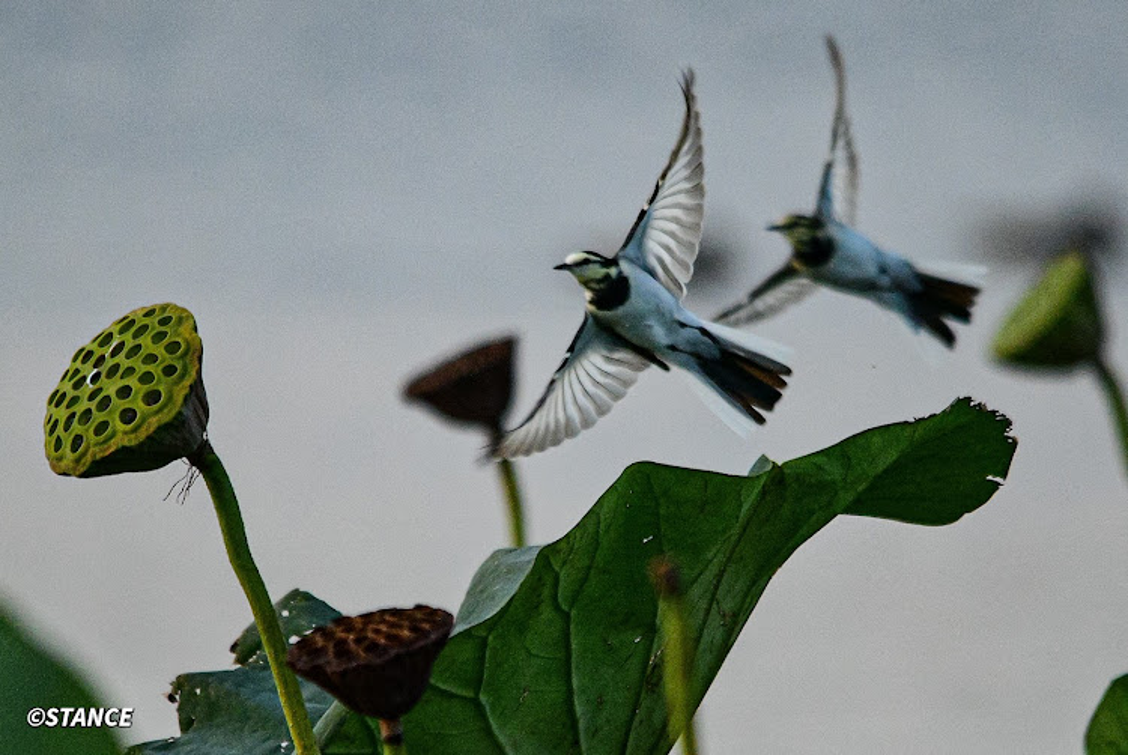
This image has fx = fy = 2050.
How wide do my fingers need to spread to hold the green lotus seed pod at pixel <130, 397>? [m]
0.097 m
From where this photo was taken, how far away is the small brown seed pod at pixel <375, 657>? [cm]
91.4 cm
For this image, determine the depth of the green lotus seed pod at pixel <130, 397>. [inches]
38.3 in
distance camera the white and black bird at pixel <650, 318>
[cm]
124.2 cm
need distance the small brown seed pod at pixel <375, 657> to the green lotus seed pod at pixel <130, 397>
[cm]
17.7 cm
